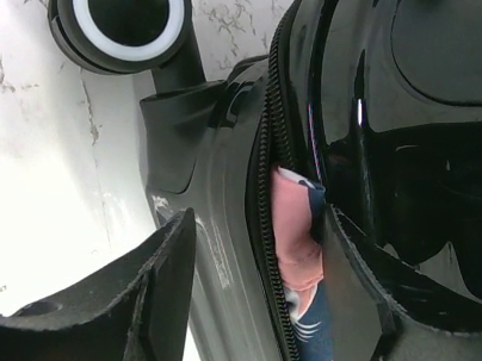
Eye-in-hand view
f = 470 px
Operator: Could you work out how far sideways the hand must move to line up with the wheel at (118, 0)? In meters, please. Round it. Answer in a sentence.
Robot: Taken left-right from the claw, the wheel at (118, 0) is located 0.06 meters to the left.
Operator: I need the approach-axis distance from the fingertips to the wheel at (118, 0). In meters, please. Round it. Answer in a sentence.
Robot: Depth-wise, along the approach, the wheel at (118, 0) lies in front of the fingers by 0.09 meters.
